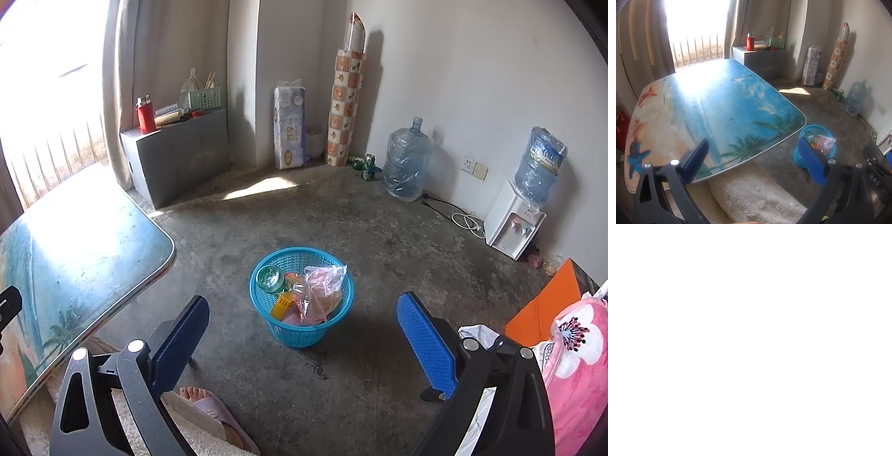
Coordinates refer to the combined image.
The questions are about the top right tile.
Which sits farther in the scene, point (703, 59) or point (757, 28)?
point (703, 59)

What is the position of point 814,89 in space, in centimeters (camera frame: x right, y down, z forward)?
(81.5, -30.0, 132.1)

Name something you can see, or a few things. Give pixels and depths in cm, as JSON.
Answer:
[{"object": "beach-print table", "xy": [717, 105], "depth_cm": 31.7}, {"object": "white fluffy rug", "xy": [758, 197], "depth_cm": 17.1}]

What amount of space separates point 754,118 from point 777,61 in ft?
3.742

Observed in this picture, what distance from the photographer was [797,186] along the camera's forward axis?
1.769ft

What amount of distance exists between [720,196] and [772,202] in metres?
0.105

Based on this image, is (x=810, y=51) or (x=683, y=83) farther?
(x=810, y=51)

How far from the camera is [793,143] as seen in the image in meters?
0.762

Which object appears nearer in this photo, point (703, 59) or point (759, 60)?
point (759, 60)

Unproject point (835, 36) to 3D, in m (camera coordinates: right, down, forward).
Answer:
(1.179, -1.086, 0.995)

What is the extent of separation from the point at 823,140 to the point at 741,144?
1.815ft

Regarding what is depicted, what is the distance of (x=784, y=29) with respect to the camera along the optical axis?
1.120 metres

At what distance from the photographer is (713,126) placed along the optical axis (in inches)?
10.40

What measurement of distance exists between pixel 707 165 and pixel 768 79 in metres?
1.286

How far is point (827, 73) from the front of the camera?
1.235 m

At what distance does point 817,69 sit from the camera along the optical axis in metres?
1.212

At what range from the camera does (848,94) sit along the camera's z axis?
1.037m

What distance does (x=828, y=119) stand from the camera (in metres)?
0.944
